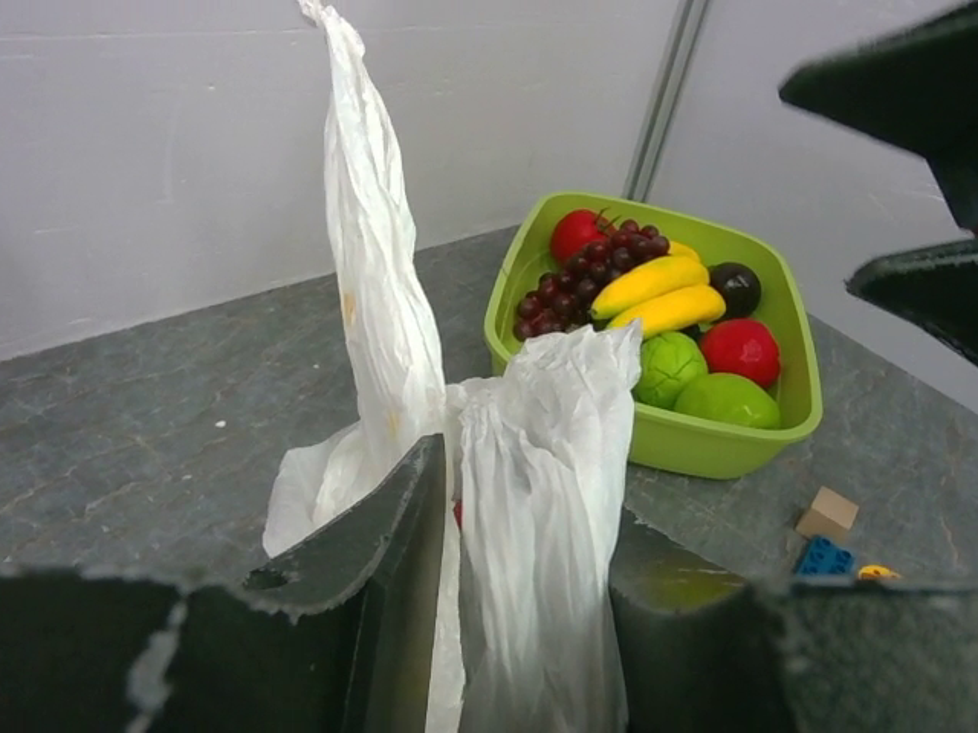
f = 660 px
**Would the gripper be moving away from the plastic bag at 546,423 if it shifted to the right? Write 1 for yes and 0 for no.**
0

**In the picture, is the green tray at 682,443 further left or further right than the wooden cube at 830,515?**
Left.

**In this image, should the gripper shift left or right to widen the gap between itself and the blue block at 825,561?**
Left.

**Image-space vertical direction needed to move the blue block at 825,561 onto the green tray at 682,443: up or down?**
Up.

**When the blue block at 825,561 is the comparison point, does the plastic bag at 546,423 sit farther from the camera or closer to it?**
Closer.

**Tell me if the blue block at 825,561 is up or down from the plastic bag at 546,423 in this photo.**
Down.

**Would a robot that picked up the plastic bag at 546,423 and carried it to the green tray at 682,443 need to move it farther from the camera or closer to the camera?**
Farther.

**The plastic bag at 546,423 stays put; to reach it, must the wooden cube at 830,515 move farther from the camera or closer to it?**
Closer.

